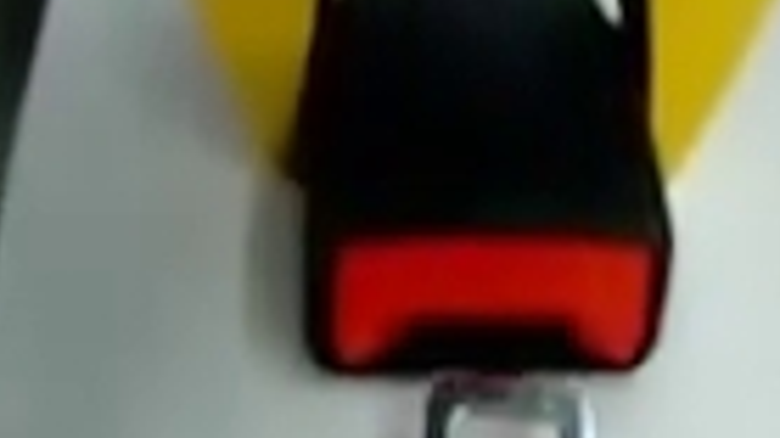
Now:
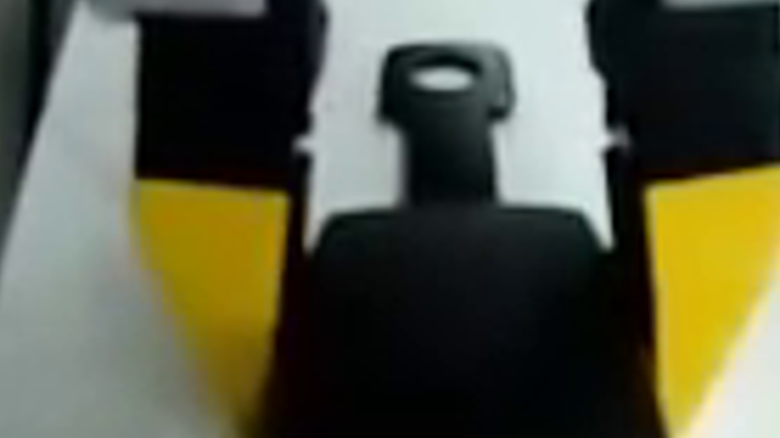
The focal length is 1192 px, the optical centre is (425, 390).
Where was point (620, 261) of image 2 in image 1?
[621, 13]
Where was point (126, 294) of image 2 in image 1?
[165, 32]
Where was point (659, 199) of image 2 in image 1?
out of view
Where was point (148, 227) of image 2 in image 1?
out of view
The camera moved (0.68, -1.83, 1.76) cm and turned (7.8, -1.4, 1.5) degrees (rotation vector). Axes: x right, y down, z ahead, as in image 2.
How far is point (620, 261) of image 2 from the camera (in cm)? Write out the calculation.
Match in image 1: (621, 13)
Lens distortion: too large to triangulate
Depth ≈ 16.5 cm
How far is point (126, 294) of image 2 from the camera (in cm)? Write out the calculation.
Match in image 1: (165, 32)
Lens distortion: too large to triangulate
Depth ≈ 20.9 cm
